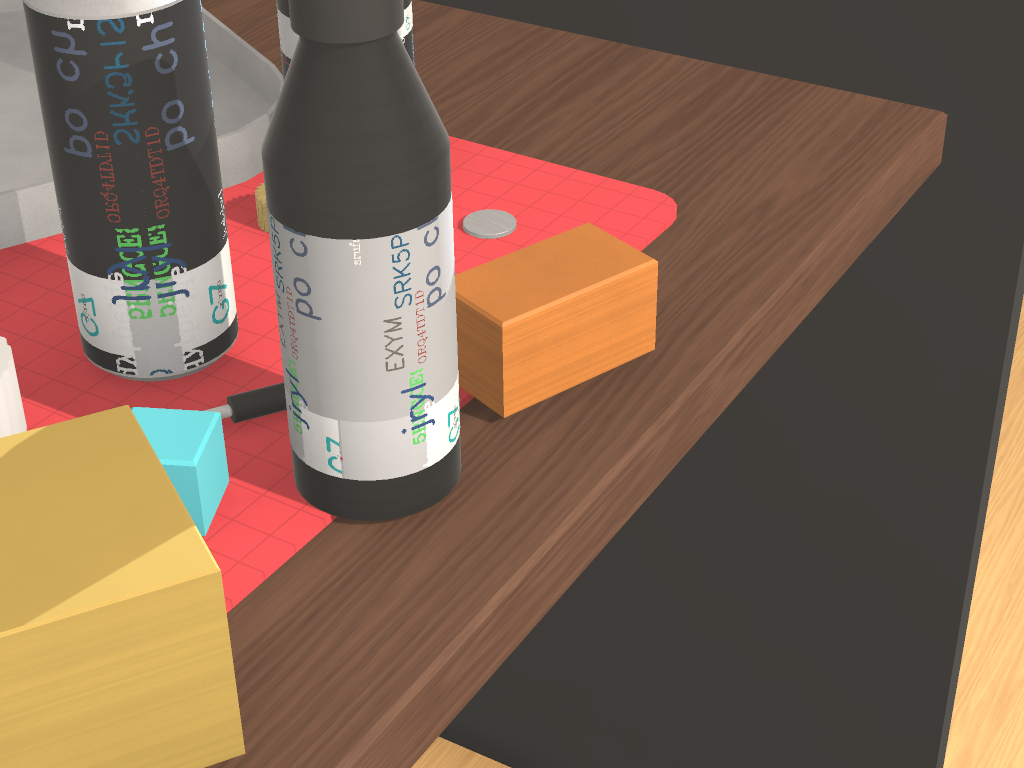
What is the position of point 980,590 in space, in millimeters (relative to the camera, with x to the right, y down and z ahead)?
(413, 182, 1548)

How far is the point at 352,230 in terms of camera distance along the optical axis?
0.469 m

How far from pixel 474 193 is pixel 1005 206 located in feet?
1.170

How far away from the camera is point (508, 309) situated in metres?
0.554

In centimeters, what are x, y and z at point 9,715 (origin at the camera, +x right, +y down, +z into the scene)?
(-11.5, 7.6, 40.3)

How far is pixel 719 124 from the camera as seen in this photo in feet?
2.485

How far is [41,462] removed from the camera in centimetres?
44.6

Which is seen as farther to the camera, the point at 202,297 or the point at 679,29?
the point at 679,29

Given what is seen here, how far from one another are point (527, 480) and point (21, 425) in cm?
16.2

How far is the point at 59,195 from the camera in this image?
1.835 ft

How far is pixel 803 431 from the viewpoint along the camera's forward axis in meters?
1.068

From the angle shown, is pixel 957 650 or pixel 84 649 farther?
pixel 957 650

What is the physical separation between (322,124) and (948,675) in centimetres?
76.0

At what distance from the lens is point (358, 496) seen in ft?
1.700

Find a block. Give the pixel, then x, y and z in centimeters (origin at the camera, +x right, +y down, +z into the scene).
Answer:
(553, 317), at (1.3, -2.1, 56.0)

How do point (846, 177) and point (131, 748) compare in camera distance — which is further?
point (846, 177)

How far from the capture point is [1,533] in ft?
1.383

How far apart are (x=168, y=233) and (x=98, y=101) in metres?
0.049
